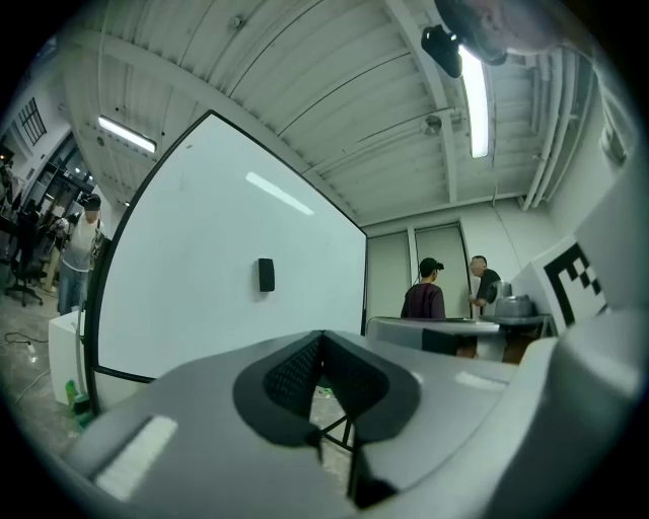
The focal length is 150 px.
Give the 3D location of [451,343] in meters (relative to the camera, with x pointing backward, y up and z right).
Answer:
(-0.067, -0.049, 0.074)

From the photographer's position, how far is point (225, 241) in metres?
0.38

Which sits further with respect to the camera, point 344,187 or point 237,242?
point 344,187

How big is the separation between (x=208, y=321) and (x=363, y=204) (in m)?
2.37

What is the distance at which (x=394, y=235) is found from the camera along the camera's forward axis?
231.4 centimetres

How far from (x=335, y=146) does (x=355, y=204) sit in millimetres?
988

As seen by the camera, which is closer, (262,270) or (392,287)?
(262,270)

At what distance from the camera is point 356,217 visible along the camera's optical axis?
255.3cm

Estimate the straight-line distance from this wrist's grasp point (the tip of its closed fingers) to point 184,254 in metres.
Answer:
0.40

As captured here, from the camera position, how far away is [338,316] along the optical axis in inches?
28.37

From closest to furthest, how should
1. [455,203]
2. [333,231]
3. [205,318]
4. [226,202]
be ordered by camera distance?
[205,318]
[226,202]
[333,231]
[455,203]

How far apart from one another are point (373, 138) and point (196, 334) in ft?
5.47

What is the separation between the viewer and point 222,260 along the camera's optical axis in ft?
1.21

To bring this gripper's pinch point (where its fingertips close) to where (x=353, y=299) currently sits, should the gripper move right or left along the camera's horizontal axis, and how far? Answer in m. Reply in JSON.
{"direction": "right", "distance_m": 0.154}

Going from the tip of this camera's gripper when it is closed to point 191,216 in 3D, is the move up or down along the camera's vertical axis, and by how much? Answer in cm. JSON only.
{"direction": "up", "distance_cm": 16.1}

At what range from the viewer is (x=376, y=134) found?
1.06m

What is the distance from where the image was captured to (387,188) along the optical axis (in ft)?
6.15

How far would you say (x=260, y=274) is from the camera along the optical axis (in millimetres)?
445

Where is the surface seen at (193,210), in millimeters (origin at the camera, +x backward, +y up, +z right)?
(-312, 124, -337)

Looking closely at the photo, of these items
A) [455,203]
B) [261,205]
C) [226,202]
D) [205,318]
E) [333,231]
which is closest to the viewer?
[205,318]

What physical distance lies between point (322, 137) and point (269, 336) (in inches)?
70.29

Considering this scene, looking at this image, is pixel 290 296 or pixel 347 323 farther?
pixel 347 323

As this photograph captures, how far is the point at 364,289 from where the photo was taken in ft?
3.12

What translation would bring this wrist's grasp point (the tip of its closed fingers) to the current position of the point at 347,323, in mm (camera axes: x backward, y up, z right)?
(-663, -295, 112)

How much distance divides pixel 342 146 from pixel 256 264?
1.63 m

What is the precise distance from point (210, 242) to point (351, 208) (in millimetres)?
2308

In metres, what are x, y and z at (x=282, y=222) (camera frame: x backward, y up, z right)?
(-0.534, 0.131, -0.153)
